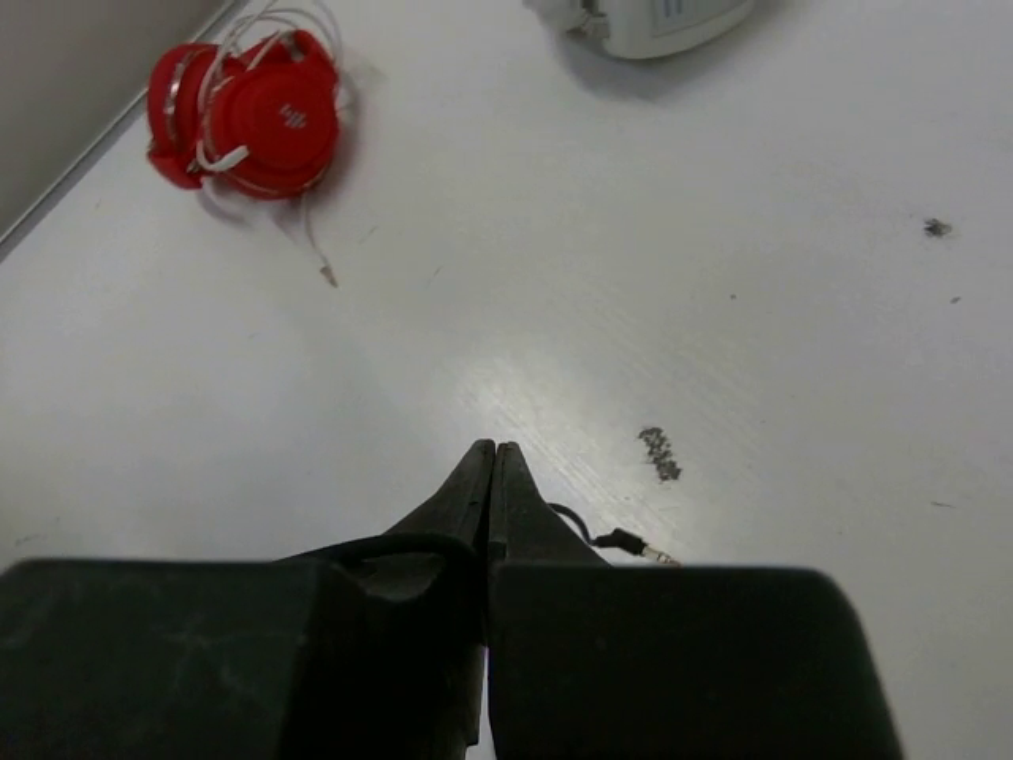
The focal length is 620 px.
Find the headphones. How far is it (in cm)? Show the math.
Position in the image: (244, 117)
Endpoints: (147, 99), (334, 99)
Apparent size = 334 - 147 = 187 px
True size ~ 12.7 cm
Distance = focal length * true size / apparent size = 620 * 12.7 / 187 = 42.1 cm
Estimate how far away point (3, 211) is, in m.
0.60
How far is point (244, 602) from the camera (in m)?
0.03
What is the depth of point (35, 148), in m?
0.59
